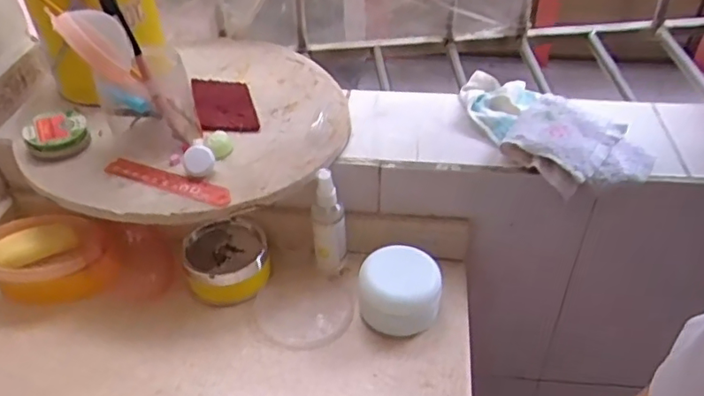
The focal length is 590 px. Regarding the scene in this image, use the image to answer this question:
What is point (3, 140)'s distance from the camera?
743 millimetres

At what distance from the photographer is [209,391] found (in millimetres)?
605

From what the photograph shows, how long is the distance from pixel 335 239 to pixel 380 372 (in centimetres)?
16.2

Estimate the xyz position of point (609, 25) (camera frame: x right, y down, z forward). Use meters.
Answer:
(0.431, -0.289, 0.982)

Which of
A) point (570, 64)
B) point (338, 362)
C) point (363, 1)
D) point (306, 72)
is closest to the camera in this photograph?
point (338, 362)

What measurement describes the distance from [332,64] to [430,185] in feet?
1.30

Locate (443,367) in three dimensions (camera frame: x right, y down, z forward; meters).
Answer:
(0.097, 0.180, 0.623)

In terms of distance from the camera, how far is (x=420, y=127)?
728 mm

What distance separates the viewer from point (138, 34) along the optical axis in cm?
74.6

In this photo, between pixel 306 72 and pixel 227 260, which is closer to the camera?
pixel 227 260

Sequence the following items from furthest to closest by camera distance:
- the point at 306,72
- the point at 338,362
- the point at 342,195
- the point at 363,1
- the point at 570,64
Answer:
the point at 570,64
the point at 363,1
the point at 306,72
the point at 342,195
the point at 338,362

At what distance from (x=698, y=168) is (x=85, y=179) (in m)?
0.76

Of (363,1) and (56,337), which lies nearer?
(56,337)

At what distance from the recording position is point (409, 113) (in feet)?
2.43

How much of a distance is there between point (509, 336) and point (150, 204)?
1.773 ft

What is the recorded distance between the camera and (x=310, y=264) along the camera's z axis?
0.73 m

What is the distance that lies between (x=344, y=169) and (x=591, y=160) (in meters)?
0.28

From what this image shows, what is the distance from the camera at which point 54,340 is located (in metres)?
0.66

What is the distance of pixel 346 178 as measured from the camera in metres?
0.69

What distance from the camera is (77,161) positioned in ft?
2.18

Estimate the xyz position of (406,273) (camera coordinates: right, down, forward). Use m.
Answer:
(0.059, 0.082, 0.637)

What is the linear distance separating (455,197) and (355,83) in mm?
415

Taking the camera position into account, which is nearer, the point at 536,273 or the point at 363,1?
the point at 536,273
